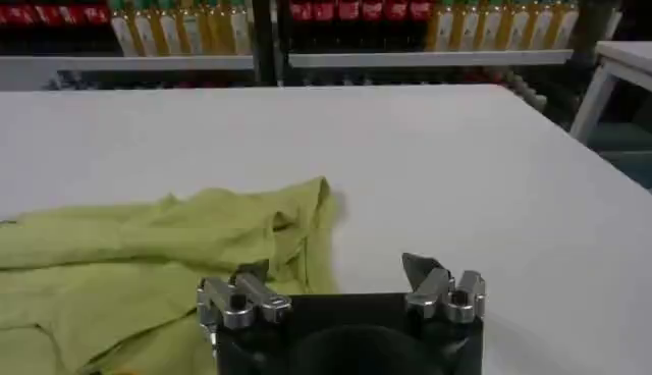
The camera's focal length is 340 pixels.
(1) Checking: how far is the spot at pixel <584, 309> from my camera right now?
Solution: 9.4in.
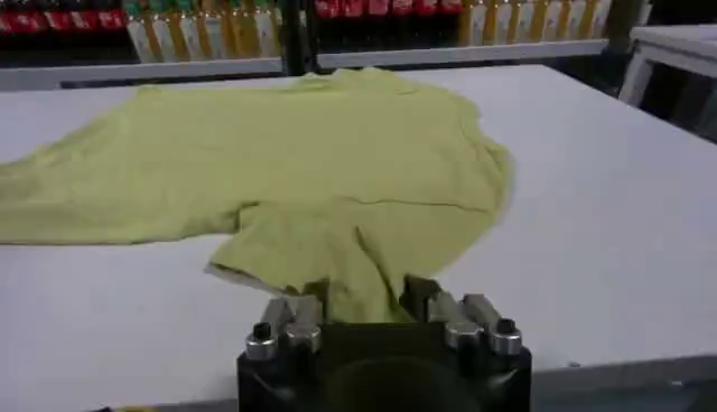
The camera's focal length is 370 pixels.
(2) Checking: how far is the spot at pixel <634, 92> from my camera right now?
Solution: 40.2in.
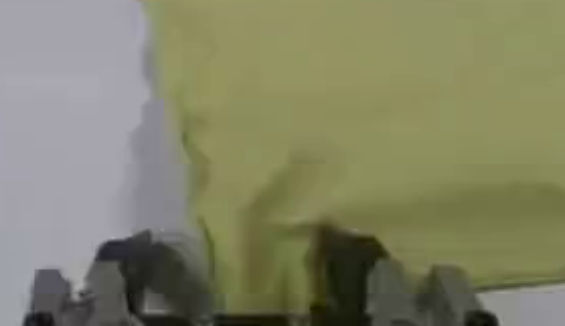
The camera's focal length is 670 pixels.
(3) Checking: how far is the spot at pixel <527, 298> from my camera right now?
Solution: 9.0in.
